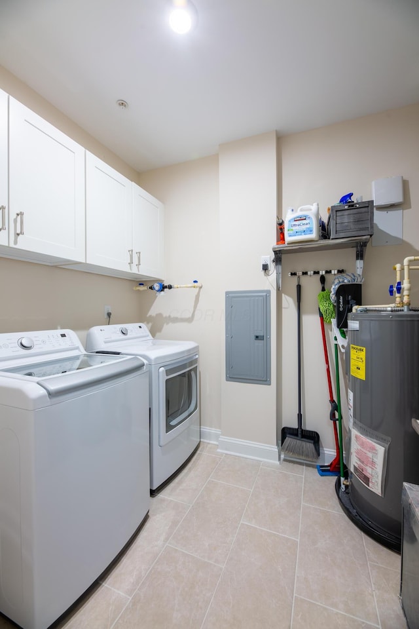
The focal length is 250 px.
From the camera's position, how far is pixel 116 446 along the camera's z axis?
122cm

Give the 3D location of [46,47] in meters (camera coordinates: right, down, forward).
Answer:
(-0.94, -1.53, 1.43)

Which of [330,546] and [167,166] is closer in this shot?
[330,546]

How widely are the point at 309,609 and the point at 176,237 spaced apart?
106 inches

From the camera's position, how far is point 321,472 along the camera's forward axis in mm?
1933

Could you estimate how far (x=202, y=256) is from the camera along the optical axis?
98.7 inches

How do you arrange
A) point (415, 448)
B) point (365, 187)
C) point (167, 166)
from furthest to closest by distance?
point (167, 166) → point (365, 187) → point (415, 448)

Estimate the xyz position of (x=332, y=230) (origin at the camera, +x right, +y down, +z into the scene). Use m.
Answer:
(0.89, -0.61, 1.81)

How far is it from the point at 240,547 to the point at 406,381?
124cm

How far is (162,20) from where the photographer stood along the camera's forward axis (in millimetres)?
1299

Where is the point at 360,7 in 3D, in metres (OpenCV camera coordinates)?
(0.76, -1.54, 1.25)

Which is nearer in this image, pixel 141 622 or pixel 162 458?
pixel 141 622

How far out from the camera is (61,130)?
6.28 ft

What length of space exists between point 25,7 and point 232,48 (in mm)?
1068

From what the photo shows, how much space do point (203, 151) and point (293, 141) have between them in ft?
2.73

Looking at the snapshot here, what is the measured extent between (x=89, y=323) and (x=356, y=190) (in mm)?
2463

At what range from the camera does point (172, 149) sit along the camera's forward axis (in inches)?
93.3

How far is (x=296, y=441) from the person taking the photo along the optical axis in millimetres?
2023

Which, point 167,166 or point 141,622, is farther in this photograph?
point 167,166

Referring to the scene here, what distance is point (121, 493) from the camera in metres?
1.25

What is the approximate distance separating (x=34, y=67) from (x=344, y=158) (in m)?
2.26

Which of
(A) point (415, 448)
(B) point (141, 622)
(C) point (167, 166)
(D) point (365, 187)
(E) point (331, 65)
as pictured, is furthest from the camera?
(C) point (167, 166)

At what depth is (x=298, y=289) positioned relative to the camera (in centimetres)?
211
